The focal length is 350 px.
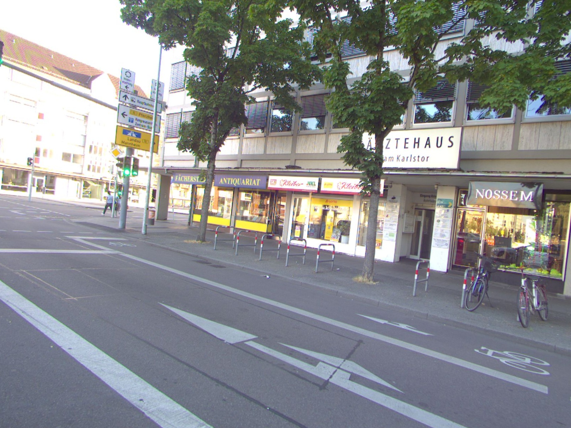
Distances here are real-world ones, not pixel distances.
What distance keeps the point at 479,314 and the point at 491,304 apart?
1.33 metres

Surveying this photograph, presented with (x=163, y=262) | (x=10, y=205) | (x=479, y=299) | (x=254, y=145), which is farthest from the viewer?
(x=10, y=205)

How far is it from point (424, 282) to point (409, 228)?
4744 millimetres

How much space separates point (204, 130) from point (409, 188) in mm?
9093

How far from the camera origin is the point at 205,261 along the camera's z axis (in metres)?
10.4

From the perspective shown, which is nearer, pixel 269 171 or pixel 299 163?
pixel 269 171

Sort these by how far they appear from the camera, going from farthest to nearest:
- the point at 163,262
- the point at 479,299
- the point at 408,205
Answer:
the point at 408,205
the point at 163,262
the point at 479,299

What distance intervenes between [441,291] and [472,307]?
147 cm

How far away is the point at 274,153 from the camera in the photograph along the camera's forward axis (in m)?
17.3

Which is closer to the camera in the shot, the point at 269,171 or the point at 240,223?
the point at 269,171

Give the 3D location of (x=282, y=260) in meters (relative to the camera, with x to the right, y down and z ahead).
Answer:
(-0.09, 1.44, 11.42)

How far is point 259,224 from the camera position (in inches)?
695

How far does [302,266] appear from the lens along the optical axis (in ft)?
34.2

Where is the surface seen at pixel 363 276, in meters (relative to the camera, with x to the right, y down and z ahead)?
(2.09, 1.60, 9.22)

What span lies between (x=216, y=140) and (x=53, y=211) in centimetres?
1465

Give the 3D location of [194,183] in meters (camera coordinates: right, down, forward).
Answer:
(-4.65, -1.52, 18.46)

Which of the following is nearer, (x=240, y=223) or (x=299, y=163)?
(x=299, y=163)

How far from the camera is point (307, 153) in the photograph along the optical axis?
52.9 feet

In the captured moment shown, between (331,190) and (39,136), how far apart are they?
53.6 m

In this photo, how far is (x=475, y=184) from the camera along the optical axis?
10193 mm

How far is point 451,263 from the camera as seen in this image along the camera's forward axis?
12.3 meters

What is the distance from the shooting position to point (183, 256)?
35.3ft

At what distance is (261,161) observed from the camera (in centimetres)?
1791
